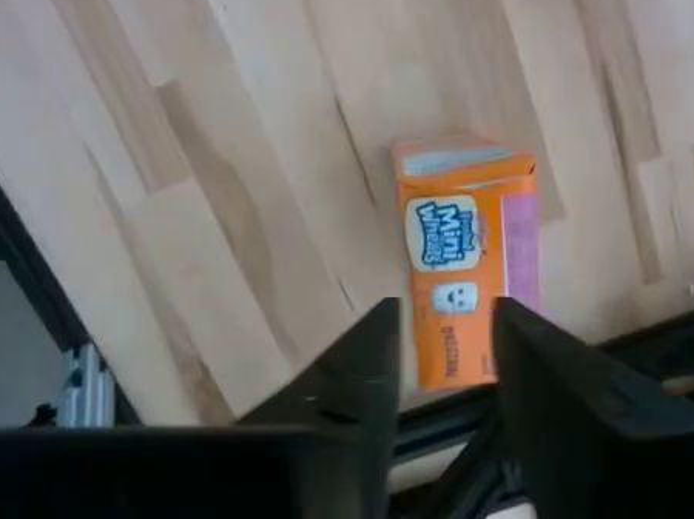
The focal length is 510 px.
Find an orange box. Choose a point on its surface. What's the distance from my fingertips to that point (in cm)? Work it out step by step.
Where the fingertips would meet: pixel (457, 327), depth ≈ 10.9 cm
Orange box: pixel (469, 211), depth ≈ 15.2 cm
Ahead = object depth - fingertip depth = 15.2 - 10.9 = 4.3 cm
Right of the fingertips ≈ 0.8 cm
Down from the fingertips ≈ -2.8 cm
Distance = √(ahead² + right² + down²) = √(4.3² + 0.8² + (-2.8)²) = 5.2 cm
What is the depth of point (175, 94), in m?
0.260
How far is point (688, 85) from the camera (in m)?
0.261
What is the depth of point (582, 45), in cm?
25.5
